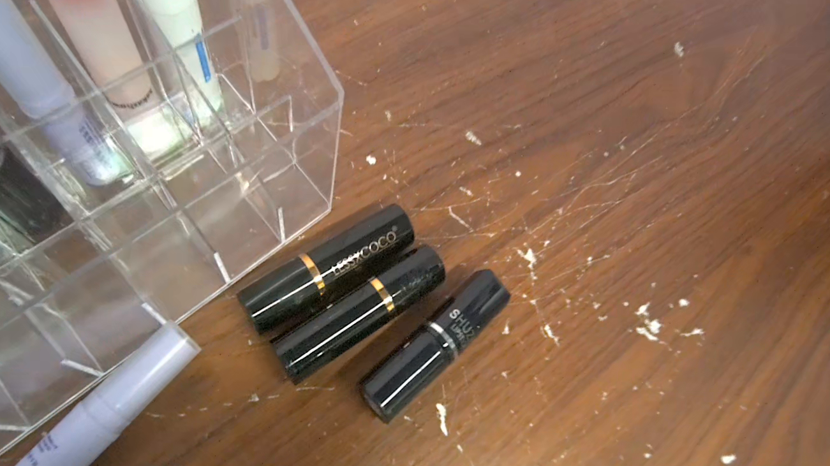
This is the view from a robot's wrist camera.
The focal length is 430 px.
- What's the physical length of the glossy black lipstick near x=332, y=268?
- 8.1 centimeters
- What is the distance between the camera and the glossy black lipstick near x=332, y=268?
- 18.6 centimeters
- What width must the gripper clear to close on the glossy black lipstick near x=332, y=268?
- 2.2 centimeters
